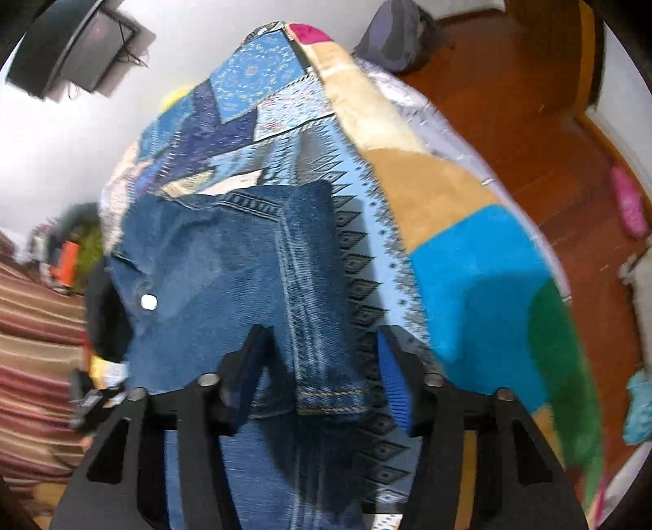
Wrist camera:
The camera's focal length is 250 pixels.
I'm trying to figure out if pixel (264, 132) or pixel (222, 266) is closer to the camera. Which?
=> pixel (222, 266)
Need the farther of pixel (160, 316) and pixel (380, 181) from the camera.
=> pixel (160, 316)
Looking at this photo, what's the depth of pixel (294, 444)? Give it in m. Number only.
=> 0.090
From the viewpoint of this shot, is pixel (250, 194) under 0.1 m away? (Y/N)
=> N.
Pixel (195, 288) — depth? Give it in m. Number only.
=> 0.167
